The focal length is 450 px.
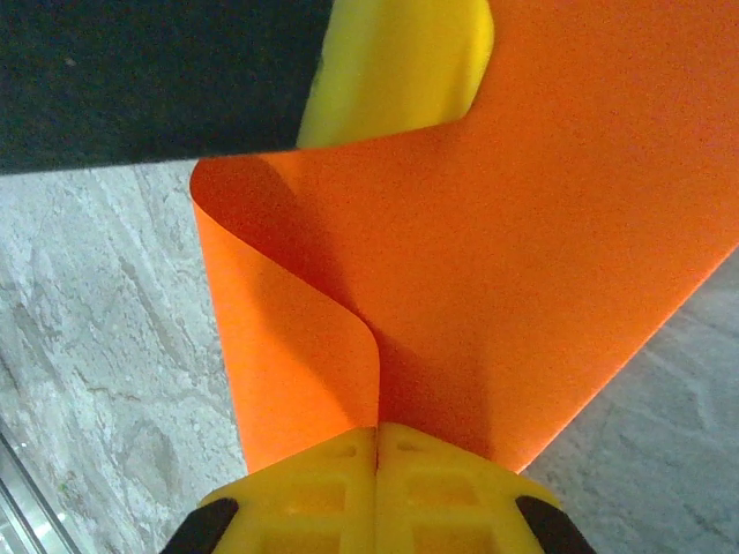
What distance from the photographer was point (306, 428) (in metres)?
0.104

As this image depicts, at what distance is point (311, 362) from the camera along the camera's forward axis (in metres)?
0.101

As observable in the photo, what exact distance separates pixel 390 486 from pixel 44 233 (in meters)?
0.183

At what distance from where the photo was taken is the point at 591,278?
0.069 m

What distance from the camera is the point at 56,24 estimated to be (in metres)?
0.040

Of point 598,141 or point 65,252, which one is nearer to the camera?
point 598,141

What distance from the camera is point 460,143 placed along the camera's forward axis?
3.11 inches

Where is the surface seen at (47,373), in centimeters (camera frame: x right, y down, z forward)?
(-14.1, 4.2, 19.5)

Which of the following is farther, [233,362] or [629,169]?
[233,362]

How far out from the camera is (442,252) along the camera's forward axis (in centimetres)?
8.3

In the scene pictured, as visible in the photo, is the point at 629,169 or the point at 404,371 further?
the point at 404,371

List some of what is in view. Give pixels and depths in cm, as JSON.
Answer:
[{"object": "sheet", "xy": [531, 254], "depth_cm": 7.4}]

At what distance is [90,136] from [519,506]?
0.223 ft

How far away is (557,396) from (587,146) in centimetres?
4.0

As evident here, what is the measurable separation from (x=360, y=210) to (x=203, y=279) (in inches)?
2.33

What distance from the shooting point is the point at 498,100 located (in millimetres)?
74

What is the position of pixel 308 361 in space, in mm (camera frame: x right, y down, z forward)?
(-14, 19, 101)

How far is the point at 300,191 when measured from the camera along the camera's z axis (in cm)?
10.1
